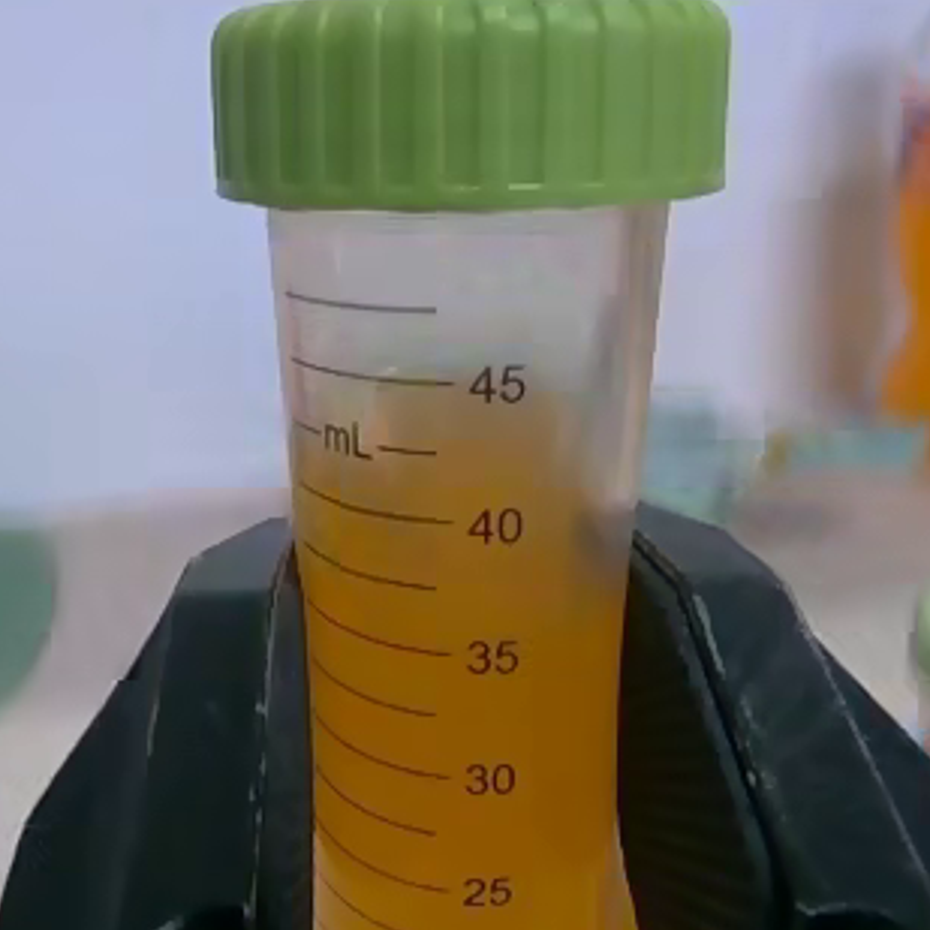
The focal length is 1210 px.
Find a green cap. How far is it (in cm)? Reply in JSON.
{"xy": [465, 100], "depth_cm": 6.9}
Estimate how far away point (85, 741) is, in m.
0.07
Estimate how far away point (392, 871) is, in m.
0.09
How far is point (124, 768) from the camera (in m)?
0.07
